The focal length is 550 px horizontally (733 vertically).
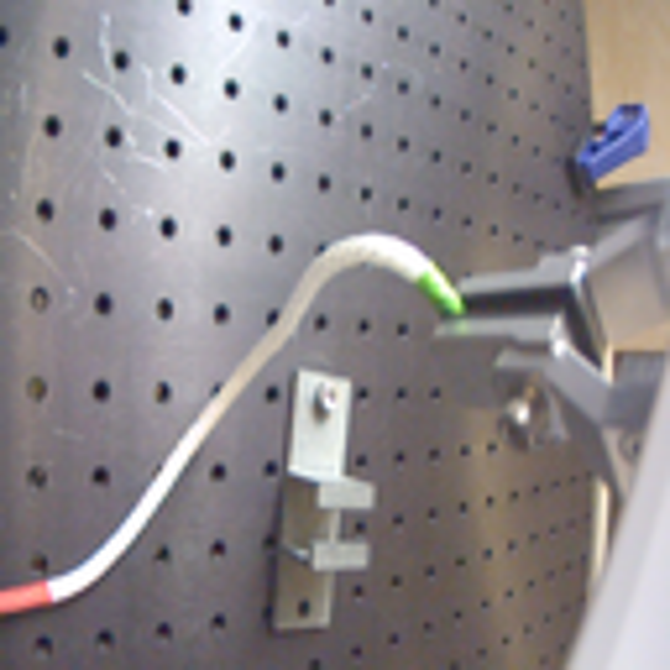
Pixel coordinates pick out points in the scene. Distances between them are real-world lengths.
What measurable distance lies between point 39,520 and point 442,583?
0.686 feet

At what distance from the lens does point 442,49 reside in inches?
11.78

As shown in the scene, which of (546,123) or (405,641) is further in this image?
(546,123)

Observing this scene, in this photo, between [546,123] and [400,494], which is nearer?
[400,494]

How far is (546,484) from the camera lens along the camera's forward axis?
13.83 inches

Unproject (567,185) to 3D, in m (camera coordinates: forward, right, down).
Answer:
(0.374, 0.167, -0.084)

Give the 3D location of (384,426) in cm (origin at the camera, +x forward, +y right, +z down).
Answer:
(26.9, 2.2, 3.2)

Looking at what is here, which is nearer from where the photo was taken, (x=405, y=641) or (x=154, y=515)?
(x=154, y=515)

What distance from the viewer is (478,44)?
0.319 m

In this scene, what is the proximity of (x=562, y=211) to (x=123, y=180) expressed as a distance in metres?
0.297

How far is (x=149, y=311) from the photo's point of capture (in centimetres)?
20.3

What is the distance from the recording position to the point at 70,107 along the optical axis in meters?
0.184

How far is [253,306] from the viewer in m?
0.229

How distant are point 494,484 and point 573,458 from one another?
9.3 centimetres

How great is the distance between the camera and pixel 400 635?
0.274 meters

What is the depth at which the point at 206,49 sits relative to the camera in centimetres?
21.7

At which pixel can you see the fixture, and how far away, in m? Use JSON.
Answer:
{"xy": [321, 499], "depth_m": 0.213}

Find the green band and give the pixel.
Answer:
[452,300]
